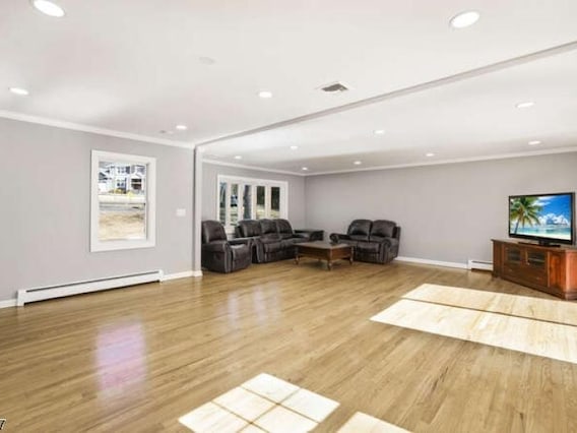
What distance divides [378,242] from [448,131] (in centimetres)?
327

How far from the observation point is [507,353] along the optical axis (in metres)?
2.90

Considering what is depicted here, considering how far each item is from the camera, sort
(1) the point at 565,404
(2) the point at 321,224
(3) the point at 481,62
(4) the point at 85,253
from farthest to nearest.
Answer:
(2) the point at 321,224 → (4) the point at 85,253 → (3) the point at 481,62 → (1) the point at 565,404

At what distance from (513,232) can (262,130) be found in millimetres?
5093

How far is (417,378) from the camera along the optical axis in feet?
7.94

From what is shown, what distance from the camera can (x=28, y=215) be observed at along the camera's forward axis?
403 cm

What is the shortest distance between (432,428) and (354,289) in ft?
10.7

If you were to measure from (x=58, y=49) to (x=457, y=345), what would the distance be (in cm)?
423

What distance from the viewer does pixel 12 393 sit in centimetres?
206

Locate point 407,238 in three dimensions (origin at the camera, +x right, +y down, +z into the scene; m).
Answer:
(3.00, 0.55, 8.07)

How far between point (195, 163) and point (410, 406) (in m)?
5.10

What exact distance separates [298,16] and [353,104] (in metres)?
1.70

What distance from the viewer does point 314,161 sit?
762cm

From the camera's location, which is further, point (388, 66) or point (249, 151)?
point (249, 151)

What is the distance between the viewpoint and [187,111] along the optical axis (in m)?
3.80

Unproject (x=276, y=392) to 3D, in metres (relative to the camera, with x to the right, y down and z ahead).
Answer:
(-0.08, 1.22, 2.17)

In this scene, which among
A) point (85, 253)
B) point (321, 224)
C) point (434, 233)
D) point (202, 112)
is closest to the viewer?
point (202, 112)

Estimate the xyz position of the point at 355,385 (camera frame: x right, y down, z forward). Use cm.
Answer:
(48, 122, 229)

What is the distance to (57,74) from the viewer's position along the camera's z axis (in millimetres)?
2743

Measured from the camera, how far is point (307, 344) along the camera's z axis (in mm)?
2990

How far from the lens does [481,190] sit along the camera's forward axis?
23.0ft

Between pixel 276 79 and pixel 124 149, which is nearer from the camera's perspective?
pixel 276 79

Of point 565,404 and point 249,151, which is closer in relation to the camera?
point 565,404
